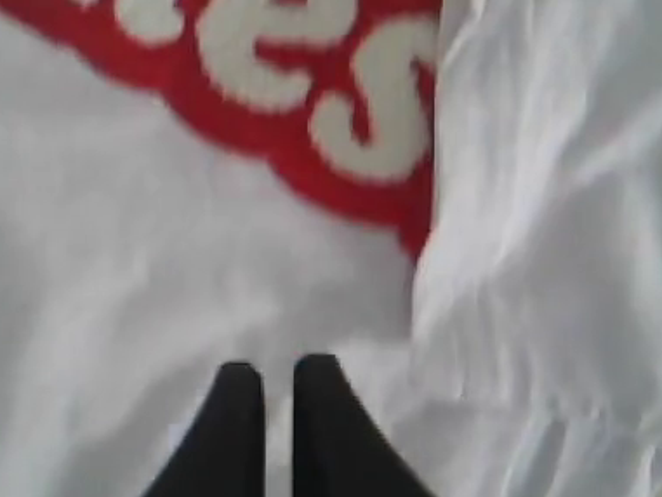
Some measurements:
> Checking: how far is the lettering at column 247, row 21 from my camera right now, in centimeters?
21.9 cm.
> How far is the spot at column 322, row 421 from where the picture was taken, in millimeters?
98 mm.
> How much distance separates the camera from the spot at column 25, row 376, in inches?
9.2 in.
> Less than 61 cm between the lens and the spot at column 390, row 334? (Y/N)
Y.
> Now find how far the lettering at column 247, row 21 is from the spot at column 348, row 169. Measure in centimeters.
4.7 cm.
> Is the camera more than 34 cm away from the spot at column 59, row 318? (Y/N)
N.
